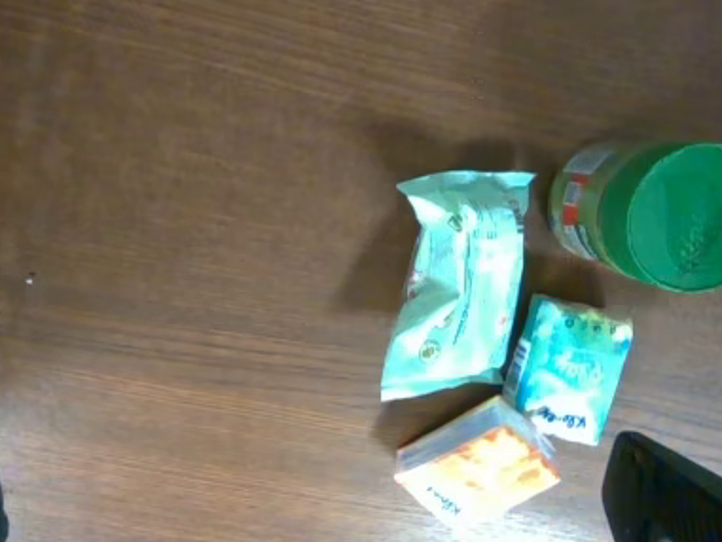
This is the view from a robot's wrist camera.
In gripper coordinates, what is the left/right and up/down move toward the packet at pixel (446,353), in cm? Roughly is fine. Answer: You'd move 7 cm to the right and 11 cm down.
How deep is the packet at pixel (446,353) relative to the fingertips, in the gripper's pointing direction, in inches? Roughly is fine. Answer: The packet at pixel (446,353) is 8 in ahead.
